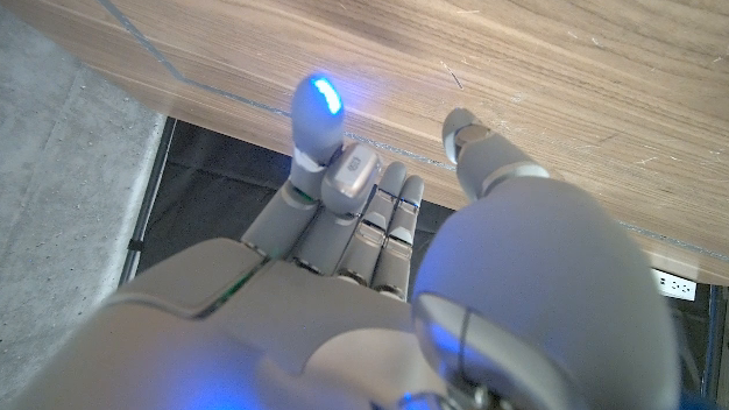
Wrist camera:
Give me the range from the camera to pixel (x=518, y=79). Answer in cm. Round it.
22 centimeters.
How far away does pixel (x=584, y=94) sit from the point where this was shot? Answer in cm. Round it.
21 centimeters.
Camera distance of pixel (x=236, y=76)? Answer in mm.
356 millimeters.
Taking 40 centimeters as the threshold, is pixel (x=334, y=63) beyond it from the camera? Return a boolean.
False
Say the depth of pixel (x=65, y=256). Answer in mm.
538 millimeters.
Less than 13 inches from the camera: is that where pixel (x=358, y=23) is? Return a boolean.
True
